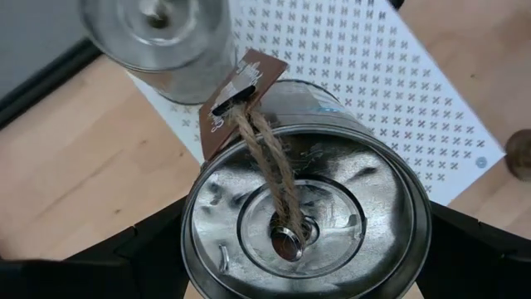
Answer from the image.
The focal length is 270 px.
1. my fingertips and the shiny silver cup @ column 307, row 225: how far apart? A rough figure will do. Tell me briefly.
Distance is 4 centimetres.
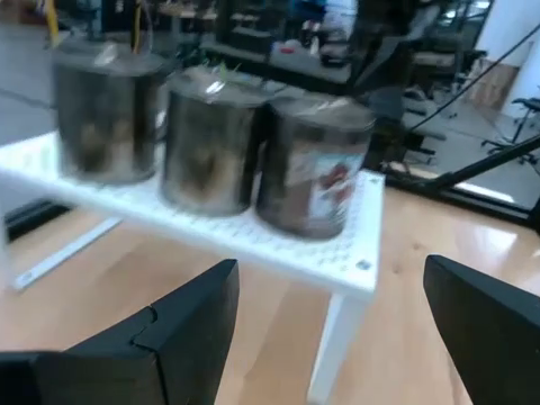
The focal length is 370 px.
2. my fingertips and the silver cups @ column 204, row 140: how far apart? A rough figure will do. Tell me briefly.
Distance is 16 centimetres.
